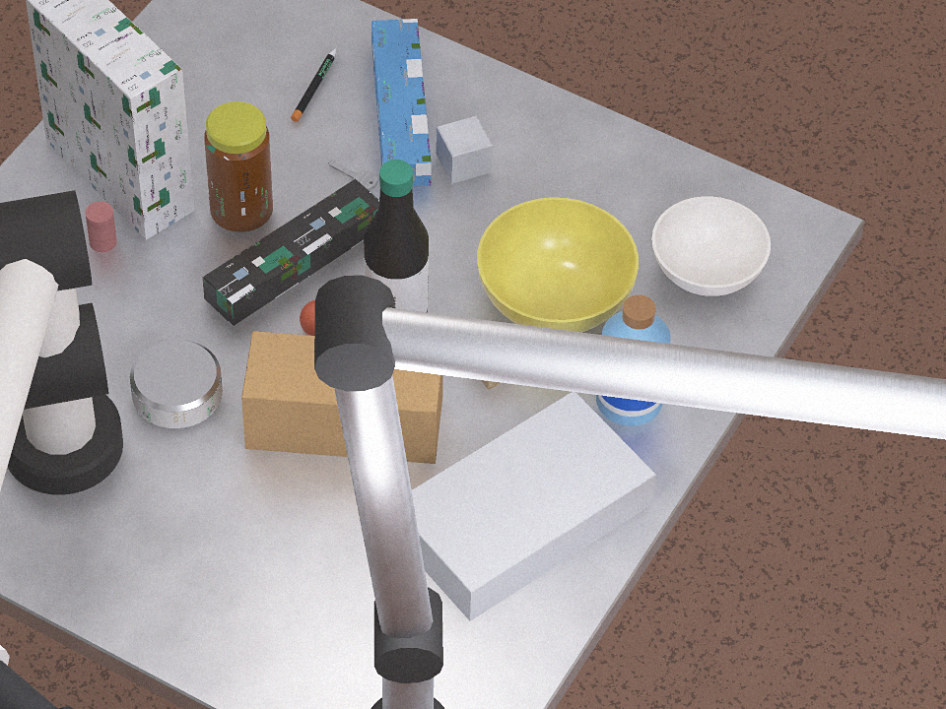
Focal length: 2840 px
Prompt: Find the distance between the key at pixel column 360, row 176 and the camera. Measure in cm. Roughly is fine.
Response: Maybe 284 cm.

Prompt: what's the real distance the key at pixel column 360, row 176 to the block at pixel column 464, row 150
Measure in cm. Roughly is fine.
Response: Approximately 11 cm.

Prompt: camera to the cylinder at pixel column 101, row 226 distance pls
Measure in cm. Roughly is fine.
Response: Approximately 275 cm.

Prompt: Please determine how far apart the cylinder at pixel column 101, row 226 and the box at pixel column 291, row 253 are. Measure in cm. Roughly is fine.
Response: Roughly 19 cm.

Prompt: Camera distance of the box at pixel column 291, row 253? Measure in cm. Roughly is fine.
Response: About 274 cm.

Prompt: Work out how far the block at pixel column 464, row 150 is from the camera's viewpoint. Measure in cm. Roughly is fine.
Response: Around 281 cm.

